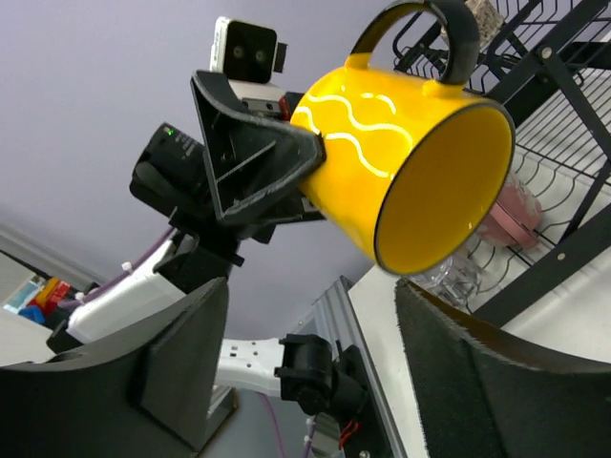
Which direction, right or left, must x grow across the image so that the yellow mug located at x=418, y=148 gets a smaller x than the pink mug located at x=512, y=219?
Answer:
Right.
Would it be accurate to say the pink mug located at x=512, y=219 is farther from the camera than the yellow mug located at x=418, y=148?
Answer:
Yes.
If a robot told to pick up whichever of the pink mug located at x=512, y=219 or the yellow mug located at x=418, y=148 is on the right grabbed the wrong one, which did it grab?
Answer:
The yellow mug.
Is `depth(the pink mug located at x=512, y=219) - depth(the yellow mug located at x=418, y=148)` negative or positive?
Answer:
Positive.
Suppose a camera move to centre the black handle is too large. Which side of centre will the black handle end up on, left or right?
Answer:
Left.
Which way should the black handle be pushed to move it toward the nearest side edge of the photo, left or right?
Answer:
Right.
